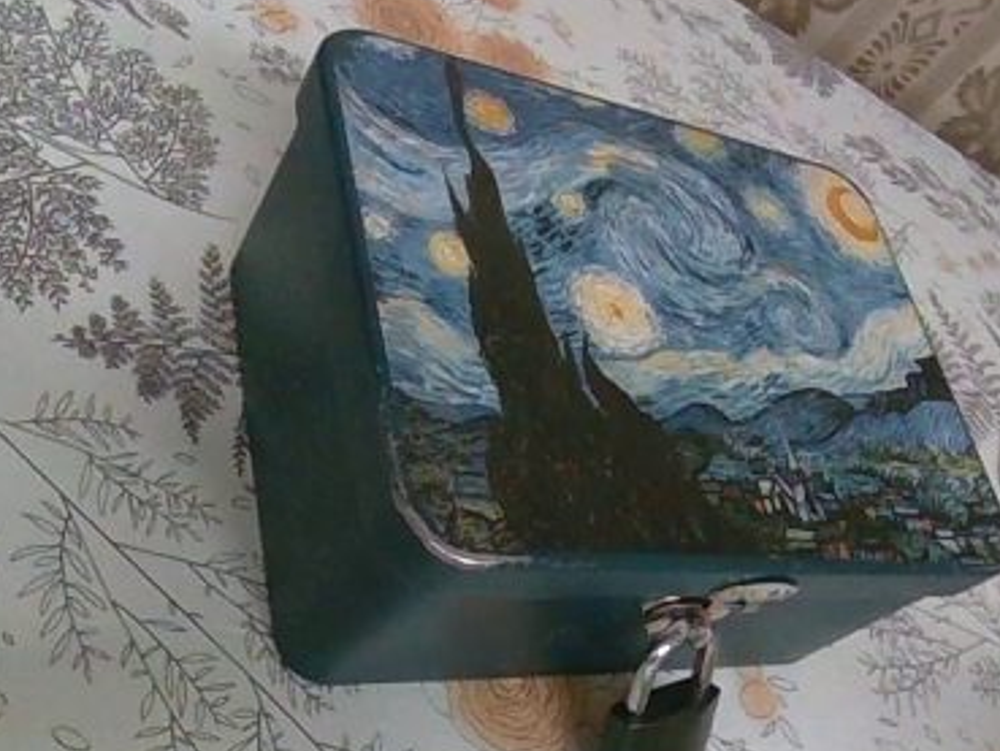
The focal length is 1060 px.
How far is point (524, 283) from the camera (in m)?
0.221
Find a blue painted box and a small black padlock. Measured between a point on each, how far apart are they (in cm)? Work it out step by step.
Blue painted box: pixel (630, 359), depth ~ 22.6 cm
Small black padlock: pixel (646, 744), depth ~ 24.7 cm
Offset across the image ~ 8.7 cm
Depth offset = 24.7 - 22.6 = 2.1 cm
Distance = sqrt(offset across the image**2 + depth offset**2) = sqrt(8.7**2 + 2.1**2) = 8.9 cm
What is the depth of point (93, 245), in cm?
26.5
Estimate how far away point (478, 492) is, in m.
0.190
